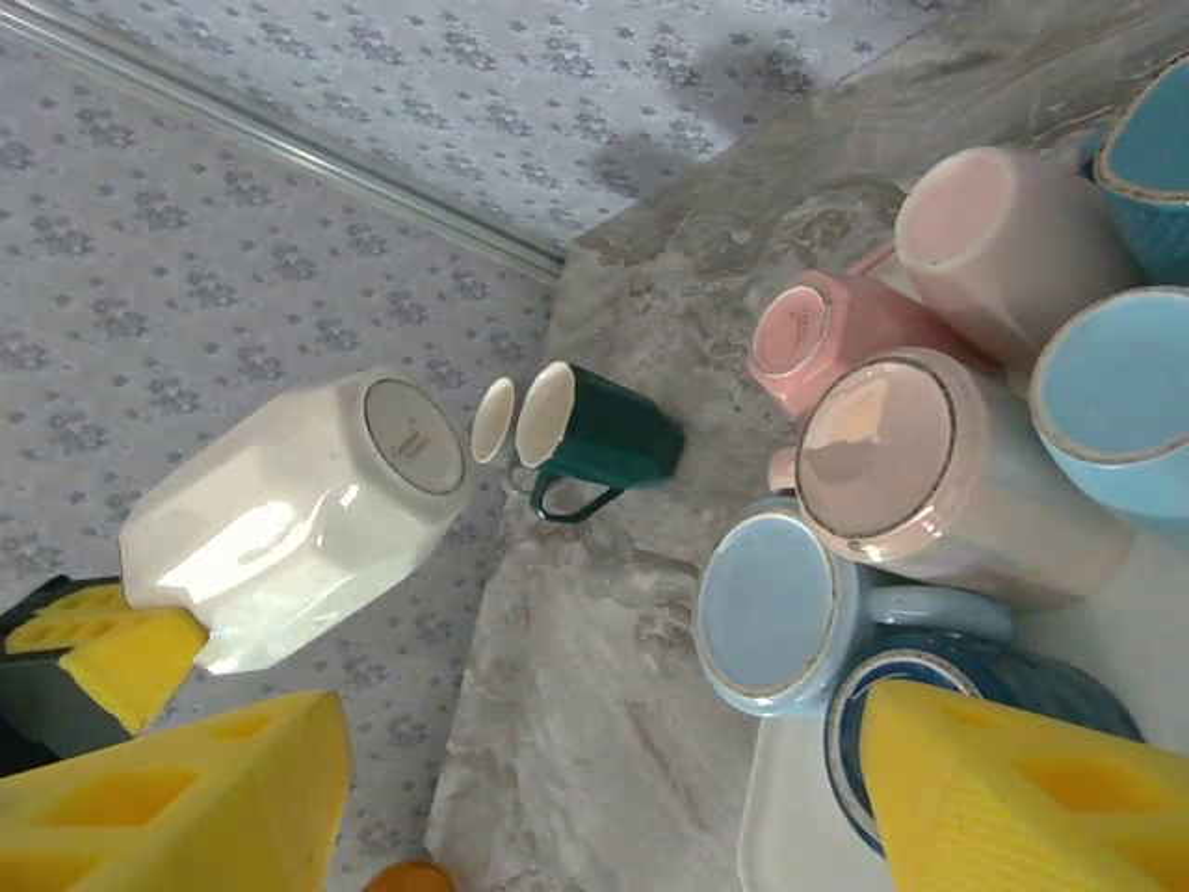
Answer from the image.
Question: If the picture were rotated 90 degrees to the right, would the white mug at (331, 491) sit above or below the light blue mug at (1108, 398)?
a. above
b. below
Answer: a. above

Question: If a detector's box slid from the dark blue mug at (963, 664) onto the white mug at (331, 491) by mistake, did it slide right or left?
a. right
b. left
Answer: b. left

